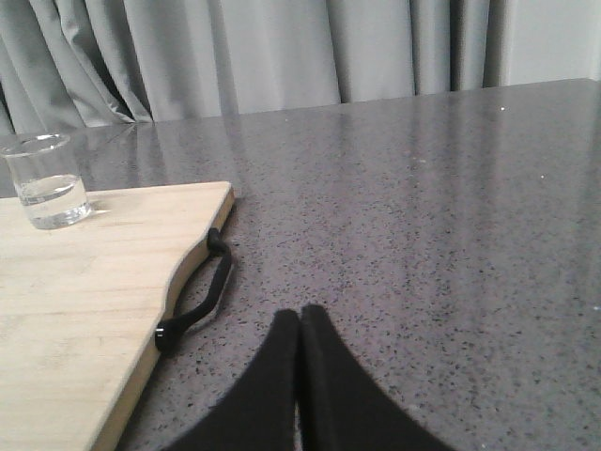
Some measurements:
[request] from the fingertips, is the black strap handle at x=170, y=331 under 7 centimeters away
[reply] no
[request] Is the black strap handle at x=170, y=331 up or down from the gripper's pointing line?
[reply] down
